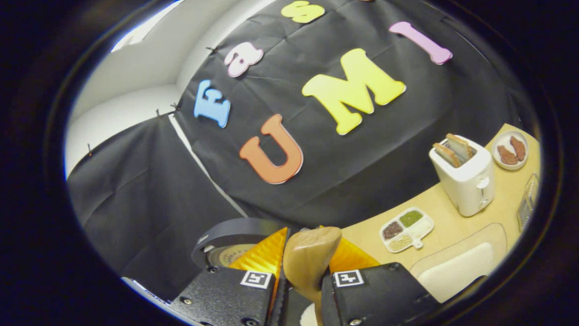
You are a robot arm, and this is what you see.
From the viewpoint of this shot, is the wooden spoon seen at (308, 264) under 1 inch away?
nope

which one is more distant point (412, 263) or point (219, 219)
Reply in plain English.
Of point (412, 263) and point (219, 219), the one with the larger depth is point (219, 219).

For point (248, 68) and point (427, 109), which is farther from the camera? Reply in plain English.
Between point (248, 68) and point (427, 109), the one lying at greater depth is point (248, 68).

